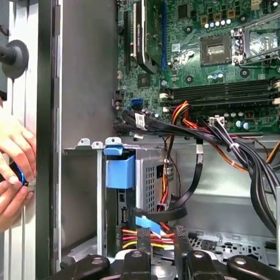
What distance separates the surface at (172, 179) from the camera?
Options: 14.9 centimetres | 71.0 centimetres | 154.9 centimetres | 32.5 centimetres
32.5 centimetres
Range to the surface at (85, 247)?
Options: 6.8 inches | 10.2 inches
10.2 inches
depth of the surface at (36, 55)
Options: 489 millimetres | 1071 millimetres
489 millimetres
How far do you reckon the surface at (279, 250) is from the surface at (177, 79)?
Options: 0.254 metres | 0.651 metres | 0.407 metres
0.254 metres
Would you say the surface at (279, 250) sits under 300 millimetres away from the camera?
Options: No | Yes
Yes
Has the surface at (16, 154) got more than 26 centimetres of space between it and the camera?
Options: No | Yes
Yes
